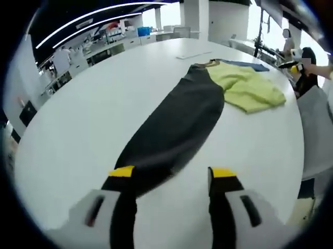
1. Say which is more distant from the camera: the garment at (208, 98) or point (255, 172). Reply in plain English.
In terms of distance to the camera, between the garment at (208, 98) and point (255, 172) the larger belongs to the garment at (208, 98).
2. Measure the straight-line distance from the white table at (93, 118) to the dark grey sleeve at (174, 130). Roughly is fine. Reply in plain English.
The vector from the white table at (93, 118) to the dark grey sleeve at (174, 130) has a length of 210 mm.
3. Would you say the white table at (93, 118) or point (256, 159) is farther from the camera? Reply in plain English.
Seen from the camera, of the white table at (93, 118) and point (256, 159) the further one is the white table at (93, 118).
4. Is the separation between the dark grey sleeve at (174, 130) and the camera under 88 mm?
No
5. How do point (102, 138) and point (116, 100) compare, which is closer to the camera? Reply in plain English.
Looking at point (102, 138) and point (116, 100), the camera sits closer to point (102, 138).
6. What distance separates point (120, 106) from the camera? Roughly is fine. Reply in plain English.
Seen from the camera, point (120, 106) lies at a depth of 249 mm.
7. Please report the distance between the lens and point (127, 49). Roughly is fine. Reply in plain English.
Seen from the camera, point (127, 49) lies at a depth of 1731 mm.
